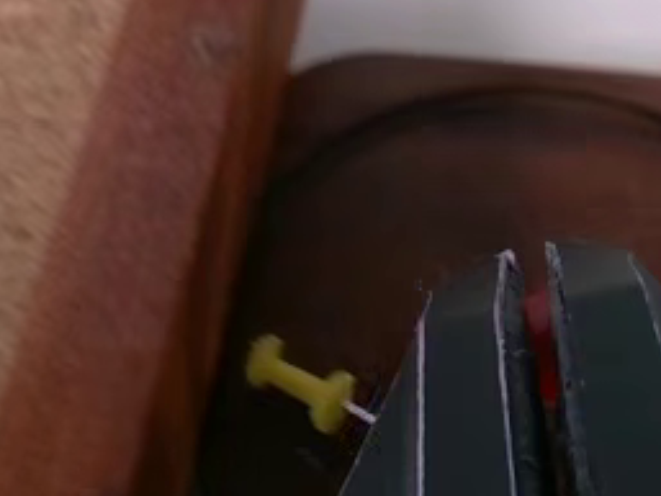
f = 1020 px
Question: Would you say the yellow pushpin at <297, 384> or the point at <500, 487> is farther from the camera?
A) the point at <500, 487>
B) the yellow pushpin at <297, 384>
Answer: B

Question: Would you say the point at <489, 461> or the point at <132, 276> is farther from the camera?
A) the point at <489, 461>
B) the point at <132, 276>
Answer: B

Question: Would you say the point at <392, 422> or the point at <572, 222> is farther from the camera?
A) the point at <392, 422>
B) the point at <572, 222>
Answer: B

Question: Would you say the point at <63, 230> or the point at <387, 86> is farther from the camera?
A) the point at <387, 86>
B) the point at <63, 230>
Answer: A

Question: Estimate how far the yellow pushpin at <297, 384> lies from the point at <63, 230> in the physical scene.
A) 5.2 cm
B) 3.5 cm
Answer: B

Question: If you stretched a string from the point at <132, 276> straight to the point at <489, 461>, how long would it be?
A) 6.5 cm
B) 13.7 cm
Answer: A

